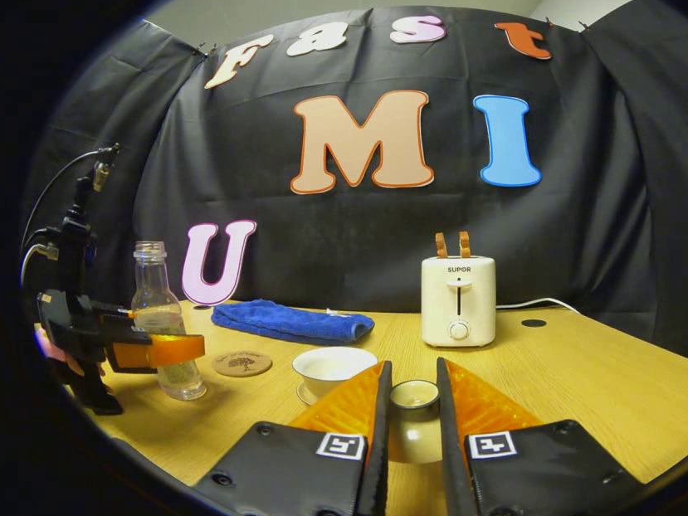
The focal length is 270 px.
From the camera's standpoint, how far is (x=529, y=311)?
57.0 centimetres

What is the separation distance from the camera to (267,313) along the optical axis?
1.987 ft

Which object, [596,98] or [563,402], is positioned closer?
[563,402]

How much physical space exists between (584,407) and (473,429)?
0.802 feet

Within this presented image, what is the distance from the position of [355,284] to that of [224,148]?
2.418 feet

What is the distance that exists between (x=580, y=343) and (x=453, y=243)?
1.442 ft

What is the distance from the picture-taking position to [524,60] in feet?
1.64

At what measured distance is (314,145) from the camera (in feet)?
2.33

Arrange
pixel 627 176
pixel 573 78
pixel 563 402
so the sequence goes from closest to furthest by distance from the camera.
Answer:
pixel 563 402
pixel 627 176
pixel 573 78

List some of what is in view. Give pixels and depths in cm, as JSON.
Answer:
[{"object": "round coaster", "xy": [242, 363], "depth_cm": 37.3}, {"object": "teacup lid", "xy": [414, 412], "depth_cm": 10.1}, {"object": "table", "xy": [616, 391], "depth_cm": 14.4}]

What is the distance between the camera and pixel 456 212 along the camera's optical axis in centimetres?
66.0

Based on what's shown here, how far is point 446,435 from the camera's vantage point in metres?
0.07

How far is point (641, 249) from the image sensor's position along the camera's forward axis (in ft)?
1.28

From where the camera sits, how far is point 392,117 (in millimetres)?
650

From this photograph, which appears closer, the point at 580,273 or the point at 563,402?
the point at 563,402

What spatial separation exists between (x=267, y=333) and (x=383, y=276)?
14.94 inches

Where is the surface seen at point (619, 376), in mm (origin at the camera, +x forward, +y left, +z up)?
(168, -332, -188)

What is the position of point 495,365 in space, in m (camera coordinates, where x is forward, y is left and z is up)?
(0.319, -0.212, -0.188)
